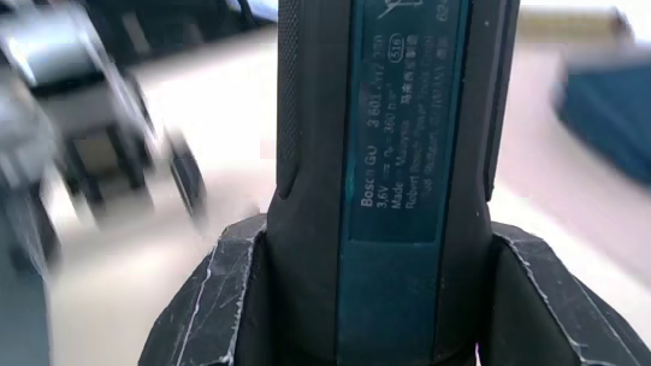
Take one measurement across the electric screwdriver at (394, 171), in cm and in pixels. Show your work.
True size: about 3.2 cm
Edge pixels: (277, 167), (492, 176)
Size in the image = sqrt((492 - 277)^2 + (176 - 167)^2) = 215 px
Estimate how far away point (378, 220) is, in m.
0.067
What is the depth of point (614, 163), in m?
0.458
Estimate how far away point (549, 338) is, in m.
0.061
